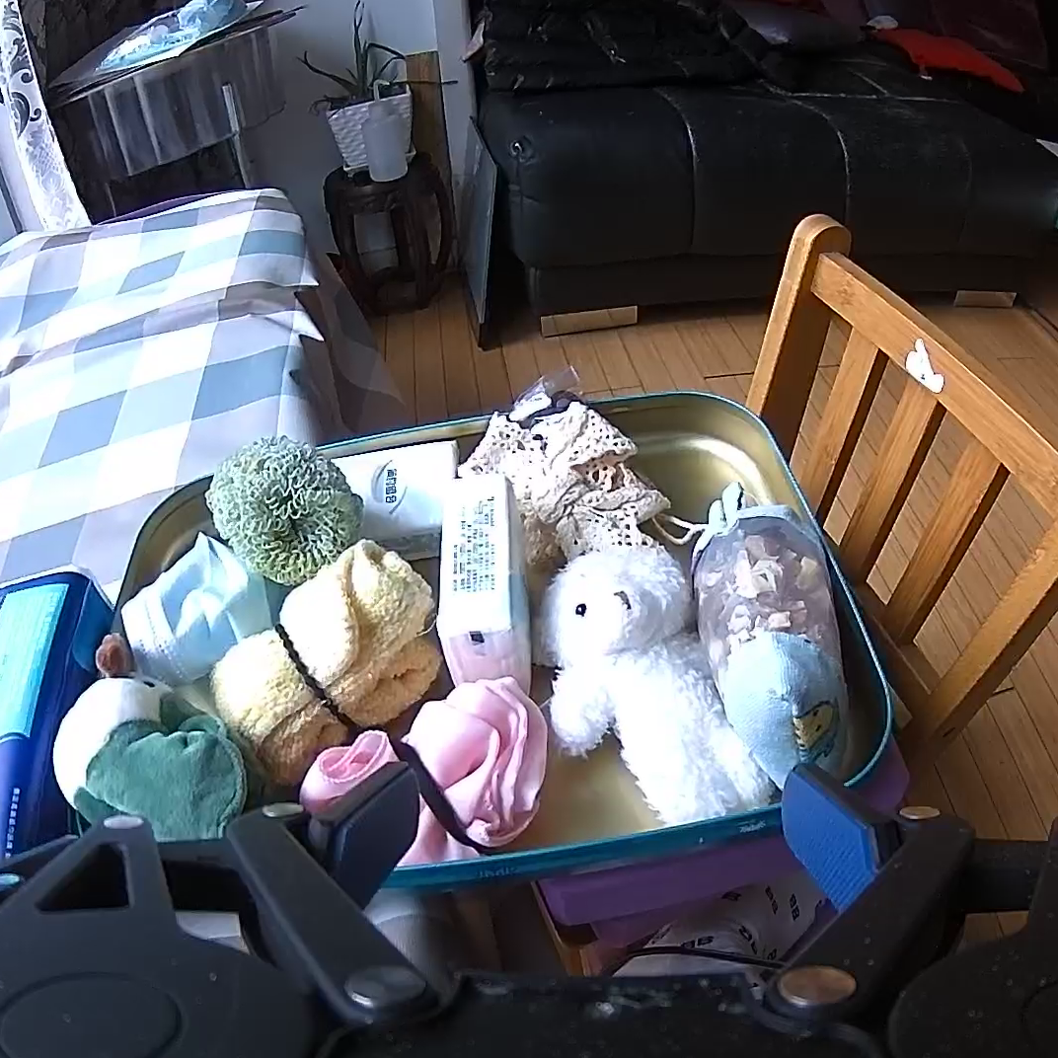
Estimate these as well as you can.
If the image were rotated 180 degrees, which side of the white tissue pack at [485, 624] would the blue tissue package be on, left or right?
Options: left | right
right
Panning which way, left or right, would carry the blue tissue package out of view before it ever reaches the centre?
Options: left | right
right
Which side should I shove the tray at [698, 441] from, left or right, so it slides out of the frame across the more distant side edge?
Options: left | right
right
